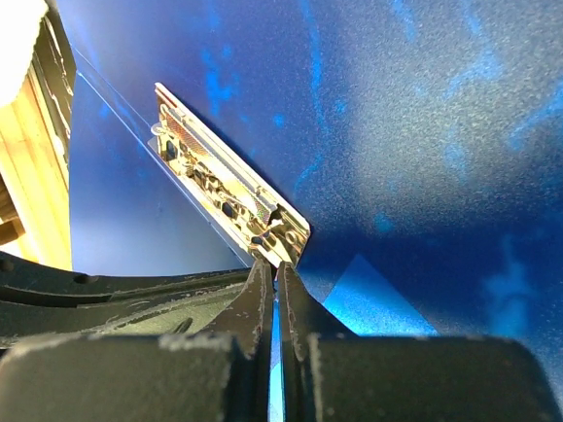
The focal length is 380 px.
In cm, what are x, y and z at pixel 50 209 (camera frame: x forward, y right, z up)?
(38.2, -23.4, 0.1)

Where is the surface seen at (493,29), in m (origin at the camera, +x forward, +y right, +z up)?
(0.076, 0.042, 0.036)

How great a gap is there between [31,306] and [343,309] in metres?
0.120

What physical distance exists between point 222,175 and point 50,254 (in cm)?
32.9

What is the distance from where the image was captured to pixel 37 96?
33.8 cm

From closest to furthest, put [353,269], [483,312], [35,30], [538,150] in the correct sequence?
[538,150] → [483,312] → [353,269] → [35,30]

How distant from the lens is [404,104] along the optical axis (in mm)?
95

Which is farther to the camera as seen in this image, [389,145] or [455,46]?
[389,145]

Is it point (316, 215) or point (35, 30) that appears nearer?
point (316, 215)

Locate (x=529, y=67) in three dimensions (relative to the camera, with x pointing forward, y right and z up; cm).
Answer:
(7.4, 4.8, 2.8)

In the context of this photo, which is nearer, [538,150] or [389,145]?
[538,150]

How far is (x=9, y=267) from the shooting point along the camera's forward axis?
15.9 centimetres

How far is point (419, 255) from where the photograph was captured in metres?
0.108

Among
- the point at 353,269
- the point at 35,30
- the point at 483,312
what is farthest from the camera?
the point at 35,30

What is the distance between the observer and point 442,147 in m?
0.092

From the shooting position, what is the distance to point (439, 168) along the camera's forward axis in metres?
0.094

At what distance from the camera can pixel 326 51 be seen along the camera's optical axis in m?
0.106

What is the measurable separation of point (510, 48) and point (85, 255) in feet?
1.418

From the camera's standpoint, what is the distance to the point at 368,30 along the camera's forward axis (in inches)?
3.75

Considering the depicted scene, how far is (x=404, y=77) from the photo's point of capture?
0.093 metres

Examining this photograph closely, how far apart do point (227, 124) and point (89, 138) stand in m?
0.179

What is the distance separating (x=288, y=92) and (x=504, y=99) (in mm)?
64

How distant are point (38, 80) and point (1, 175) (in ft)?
0.324
